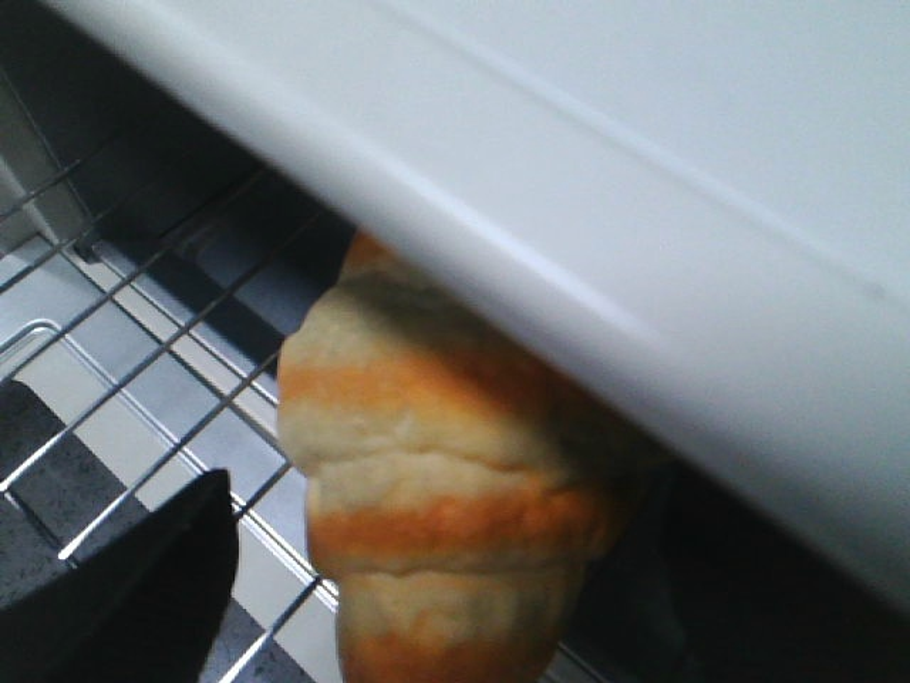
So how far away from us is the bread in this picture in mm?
The depth is 111mm.
